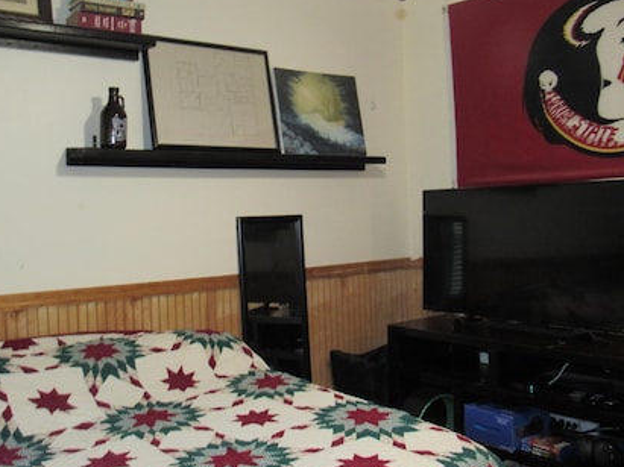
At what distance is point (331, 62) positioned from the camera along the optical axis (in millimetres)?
3559

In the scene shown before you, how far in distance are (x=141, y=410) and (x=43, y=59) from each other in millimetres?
1407

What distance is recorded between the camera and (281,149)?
127 inches

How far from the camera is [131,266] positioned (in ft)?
9.20

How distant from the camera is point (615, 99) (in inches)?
117

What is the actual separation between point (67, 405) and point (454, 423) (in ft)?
5.79

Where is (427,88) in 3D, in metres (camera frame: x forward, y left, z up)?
(3.78, -0.64, 0.81)

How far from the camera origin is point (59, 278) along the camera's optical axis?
2.60 meters

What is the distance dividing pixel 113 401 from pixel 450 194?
1825 mm

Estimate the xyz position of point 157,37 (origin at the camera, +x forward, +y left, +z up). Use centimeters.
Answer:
(283, 66, 84)

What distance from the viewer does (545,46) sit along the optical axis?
320 centimetres

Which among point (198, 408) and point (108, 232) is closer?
point (198, 408)

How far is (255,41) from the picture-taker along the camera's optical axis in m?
3.24

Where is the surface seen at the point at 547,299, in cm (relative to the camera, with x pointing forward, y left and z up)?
(290, -98, -28)

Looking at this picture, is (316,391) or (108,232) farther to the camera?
(108,232)

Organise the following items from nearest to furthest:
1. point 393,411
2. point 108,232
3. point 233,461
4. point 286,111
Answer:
point 233,461 → point 393,411 → point 108,232 → point 286,111

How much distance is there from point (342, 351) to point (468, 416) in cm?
79

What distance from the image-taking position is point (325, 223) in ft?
11.5

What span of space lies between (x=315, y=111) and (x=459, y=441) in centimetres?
201

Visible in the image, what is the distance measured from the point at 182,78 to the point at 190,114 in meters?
0.16

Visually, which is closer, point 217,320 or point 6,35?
point 6,35

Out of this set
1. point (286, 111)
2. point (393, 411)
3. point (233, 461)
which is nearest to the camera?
point (233, 461)

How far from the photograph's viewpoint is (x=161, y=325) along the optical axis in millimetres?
2863
